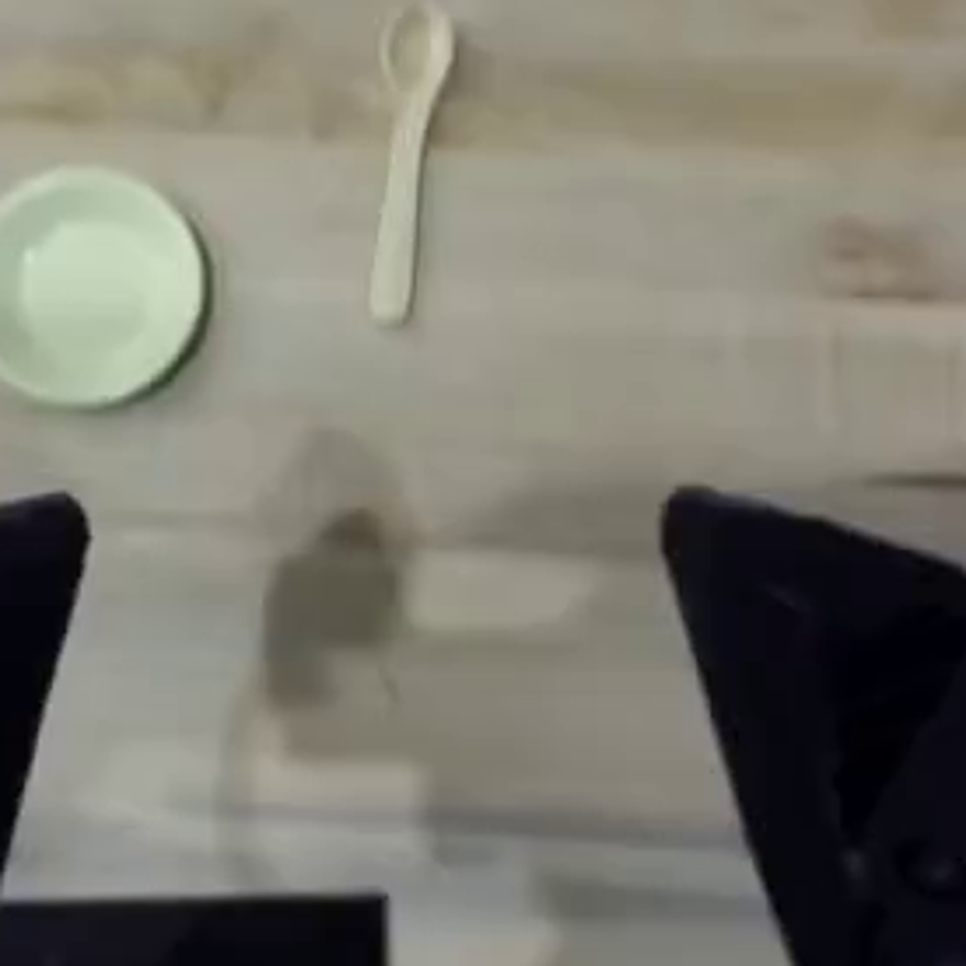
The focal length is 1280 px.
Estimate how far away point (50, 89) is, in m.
0.44
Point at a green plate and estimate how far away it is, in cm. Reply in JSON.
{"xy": [85, 260], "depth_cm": 42.4}
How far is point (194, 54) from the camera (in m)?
0.43
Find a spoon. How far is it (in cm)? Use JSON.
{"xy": [421, 33], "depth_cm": 43.0}
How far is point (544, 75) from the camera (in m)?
0.43
